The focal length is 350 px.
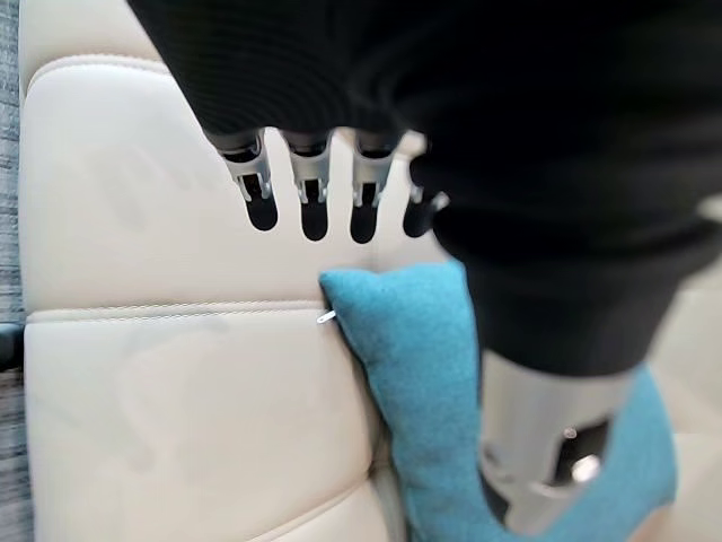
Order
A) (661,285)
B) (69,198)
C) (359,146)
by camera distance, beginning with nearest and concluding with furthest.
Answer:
(661,285) < (359,146) < (69,198)

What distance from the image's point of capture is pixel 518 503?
0.289 ft

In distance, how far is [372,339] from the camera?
1.086 feet

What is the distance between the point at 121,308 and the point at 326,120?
220 millimetres

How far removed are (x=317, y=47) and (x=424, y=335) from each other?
280 millimetres

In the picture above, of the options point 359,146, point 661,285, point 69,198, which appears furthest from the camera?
point 69,198

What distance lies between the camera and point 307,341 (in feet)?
1.04

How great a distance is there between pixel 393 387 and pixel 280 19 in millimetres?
312

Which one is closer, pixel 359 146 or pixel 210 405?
pixel 359 146

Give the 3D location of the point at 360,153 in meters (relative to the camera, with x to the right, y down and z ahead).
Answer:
(-0.003, -0.057, 0.145)

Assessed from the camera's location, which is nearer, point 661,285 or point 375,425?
point 661,285

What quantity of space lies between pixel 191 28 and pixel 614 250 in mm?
82

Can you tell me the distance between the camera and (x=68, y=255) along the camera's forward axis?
0.23 m

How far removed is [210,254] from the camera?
0.868 ft

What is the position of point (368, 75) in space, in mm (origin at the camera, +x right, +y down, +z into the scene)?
(0, -38, 62)

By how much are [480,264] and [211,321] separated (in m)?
0.24

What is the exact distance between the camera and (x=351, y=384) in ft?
1.14

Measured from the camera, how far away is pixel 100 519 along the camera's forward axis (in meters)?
0.23

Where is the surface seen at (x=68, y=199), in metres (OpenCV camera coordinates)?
(-0.193, -0.059, 0.228)

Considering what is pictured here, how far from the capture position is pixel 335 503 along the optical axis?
331 millimetres

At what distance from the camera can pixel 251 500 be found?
0.28 metres

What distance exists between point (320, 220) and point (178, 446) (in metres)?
0.19

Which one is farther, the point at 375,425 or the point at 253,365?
the point at 375,425
